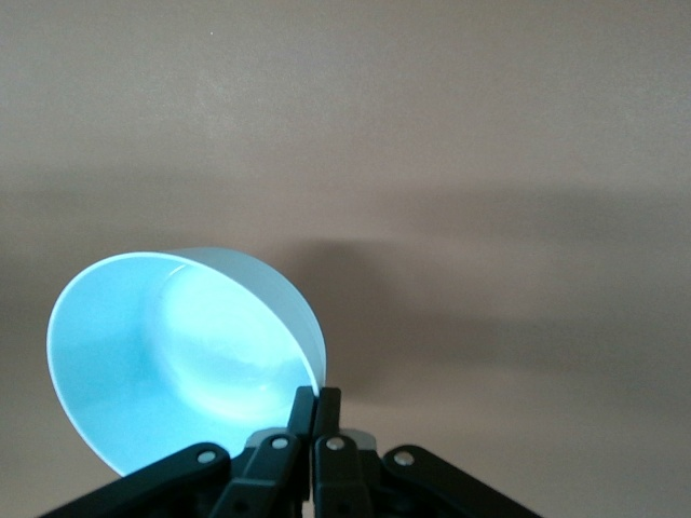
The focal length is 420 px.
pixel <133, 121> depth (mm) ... 270
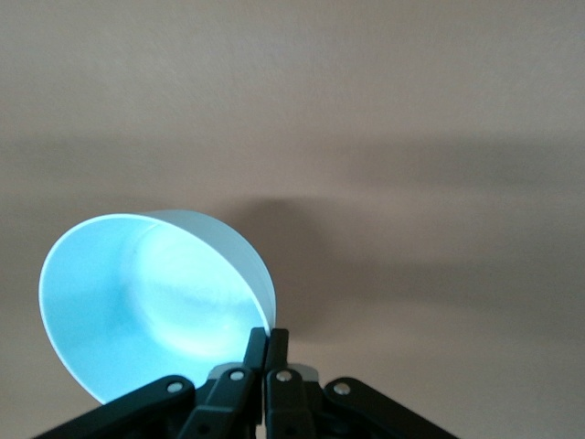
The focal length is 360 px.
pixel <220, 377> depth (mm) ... 118
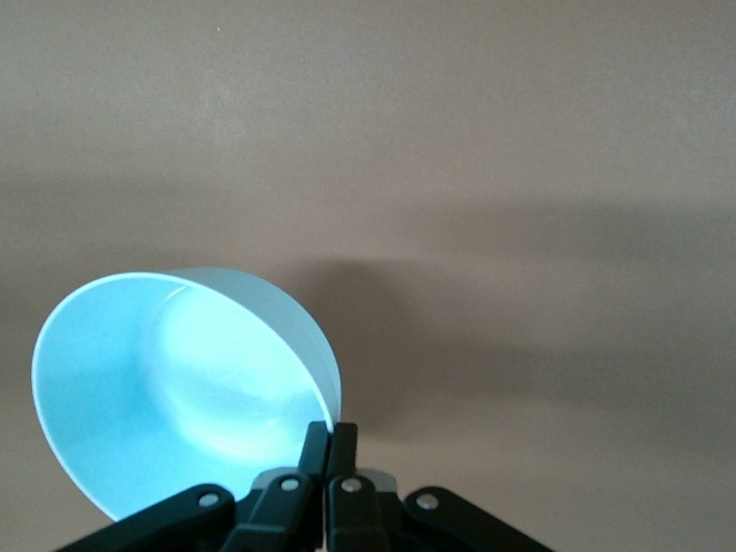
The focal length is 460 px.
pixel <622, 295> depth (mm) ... 260
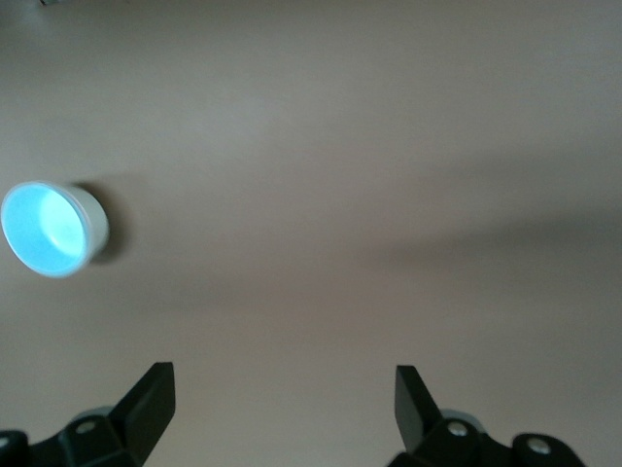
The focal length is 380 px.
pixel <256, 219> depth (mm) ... 482
